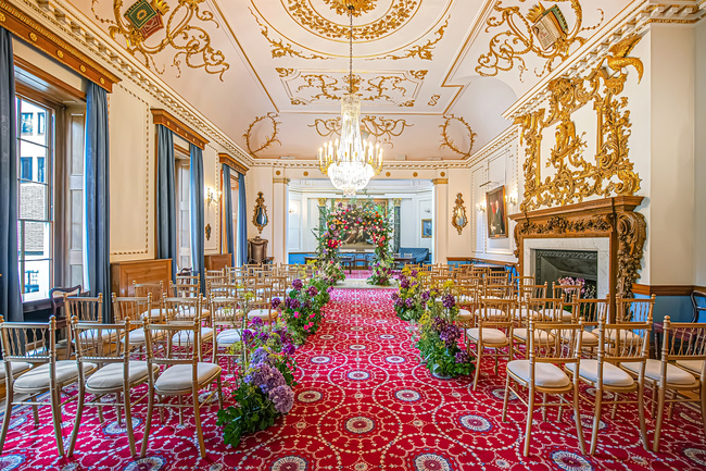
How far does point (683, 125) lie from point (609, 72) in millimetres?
1307

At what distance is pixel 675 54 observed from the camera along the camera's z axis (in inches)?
168

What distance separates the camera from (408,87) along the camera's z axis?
912cm

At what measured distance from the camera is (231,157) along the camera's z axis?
10.2 meters

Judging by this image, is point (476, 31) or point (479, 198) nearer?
point (476, 31)

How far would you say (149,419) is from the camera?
2363 millimetres

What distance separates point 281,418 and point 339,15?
648 centimetres

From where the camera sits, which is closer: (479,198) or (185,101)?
(185,101)

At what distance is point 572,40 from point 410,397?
5.98 metres

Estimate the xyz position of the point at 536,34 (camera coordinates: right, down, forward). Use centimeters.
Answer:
(329, -361, 592)

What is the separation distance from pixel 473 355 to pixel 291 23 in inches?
258

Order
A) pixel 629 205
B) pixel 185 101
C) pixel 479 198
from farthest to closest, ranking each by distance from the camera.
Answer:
1. pixel 479 198
2. pixel 185 101
3. pixel 629 205

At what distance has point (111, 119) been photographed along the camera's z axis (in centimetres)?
520

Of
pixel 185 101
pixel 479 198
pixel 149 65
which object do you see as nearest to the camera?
pixel 149 65

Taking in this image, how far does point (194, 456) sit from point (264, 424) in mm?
505

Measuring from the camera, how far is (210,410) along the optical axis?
303 centimetres

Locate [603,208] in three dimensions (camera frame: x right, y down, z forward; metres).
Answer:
(3.64, -0.39, 4.79)

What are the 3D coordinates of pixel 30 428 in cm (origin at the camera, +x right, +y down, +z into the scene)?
(-265, 158, 271)

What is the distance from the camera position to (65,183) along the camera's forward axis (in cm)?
478

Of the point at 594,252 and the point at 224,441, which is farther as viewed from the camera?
the point at 594,252

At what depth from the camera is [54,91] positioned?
439cm

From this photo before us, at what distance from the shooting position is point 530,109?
7199 mm

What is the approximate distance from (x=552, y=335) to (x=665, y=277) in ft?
7.30
